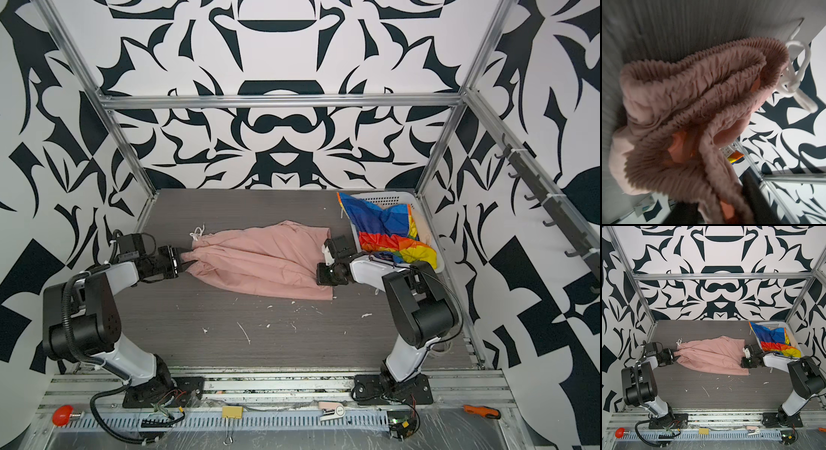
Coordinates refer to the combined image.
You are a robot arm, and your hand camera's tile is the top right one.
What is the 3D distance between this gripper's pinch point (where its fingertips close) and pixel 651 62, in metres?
0.086

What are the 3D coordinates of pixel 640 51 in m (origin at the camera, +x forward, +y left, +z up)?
(0.063, 0.036, 0.028)

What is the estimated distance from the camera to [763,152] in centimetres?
81.7

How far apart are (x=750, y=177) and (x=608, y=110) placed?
0.325 feet

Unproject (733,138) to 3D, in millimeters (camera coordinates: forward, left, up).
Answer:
(132, -21, -25)

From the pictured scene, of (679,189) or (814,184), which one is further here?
(814,184)

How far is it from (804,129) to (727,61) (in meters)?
0.546

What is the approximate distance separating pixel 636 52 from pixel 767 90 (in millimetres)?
97

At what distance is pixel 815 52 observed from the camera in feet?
1.105

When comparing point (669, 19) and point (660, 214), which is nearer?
point (669, 19)

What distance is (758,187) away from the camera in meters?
0.076

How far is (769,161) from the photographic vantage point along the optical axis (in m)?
0.803

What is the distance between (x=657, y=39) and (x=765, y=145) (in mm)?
809

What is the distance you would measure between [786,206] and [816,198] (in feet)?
1.164

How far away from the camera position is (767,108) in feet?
1.951

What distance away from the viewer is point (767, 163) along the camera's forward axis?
2.742 ft

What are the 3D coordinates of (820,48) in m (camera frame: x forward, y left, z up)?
(0.325, -0.293, 0.163)

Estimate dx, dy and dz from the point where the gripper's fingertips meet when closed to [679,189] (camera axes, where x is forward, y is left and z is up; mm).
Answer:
(-22, 23, 7)

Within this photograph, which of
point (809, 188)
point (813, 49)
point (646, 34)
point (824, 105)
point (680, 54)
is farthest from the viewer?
point (809, 188)

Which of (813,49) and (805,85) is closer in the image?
(813,49)

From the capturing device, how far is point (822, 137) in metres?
0.447

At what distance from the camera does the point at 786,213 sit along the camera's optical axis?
887 millimetres

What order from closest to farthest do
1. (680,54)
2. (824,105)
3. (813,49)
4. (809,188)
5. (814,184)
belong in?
1. (680,54)
2. (813,49)
3. (824,105)
4. (814,184)
5. (809,188)

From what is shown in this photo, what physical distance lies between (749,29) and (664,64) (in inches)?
3.11

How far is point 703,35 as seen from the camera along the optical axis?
0.079 metres

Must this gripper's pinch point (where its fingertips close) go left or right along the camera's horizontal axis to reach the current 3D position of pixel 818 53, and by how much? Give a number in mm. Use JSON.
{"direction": "right", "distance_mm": 291}

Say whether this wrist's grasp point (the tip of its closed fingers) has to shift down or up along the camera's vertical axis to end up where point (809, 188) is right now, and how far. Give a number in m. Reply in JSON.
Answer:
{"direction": "down", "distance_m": 0.314}
